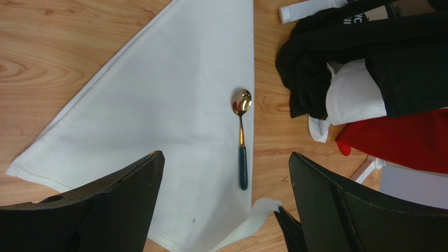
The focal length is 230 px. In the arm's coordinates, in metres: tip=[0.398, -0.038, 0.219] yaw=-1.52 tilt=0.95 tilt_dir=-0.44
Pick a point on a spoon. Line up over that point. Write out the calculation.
Spoon: at (242, 142)
Going straight down, the gripper lands at: (145, 131)
Gap right in the image ≈ 0.173 m
Gap up in the image ≈ -0.027 m
Image right, in the arm's axes = (cos(yaw), sin(yaw)) = (cos(-1.52), sin(-1.52)) = (0.051, -0.999)
Image up, in the arm's axes = (-sin(yaw), cos(yaw)) = (0.999, 0.051)
Move = gap right * image right + gap up * image up = 0.173 * (0.051, -0.999) + (-0.027) * (0.999, 0.051) = (-0.018, -0.174) m
Target = tip + move = (0.398, -0.038) + (-0.018, -0.174) = (0.380, -0.212) m
Distance to move = sqrt((-0.018)^2 + (-0.174)^2) = 0.175 m
Lined up to begin with (within 0.02 m)? 0.175 >= 0.02, so no
